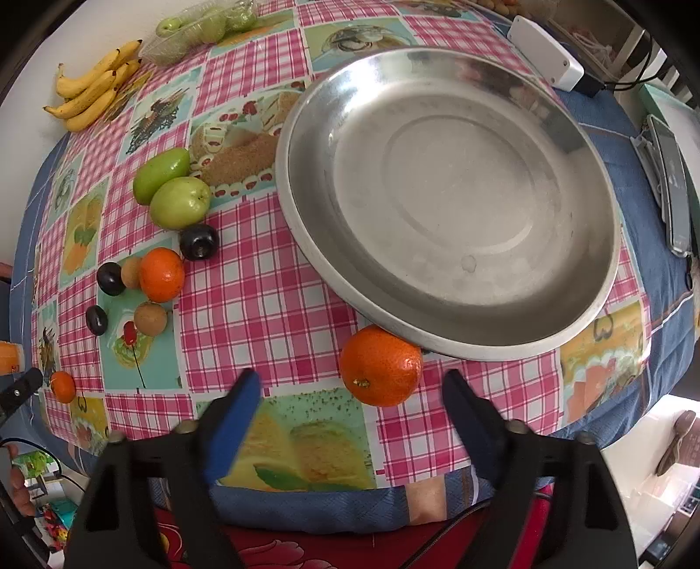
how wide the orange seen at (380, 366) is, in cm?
3.8 cm
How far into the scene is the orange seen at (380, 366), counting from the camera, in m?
0.111 m
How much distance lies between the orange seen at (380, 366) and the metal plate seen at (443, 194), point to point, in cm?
11.6 cm
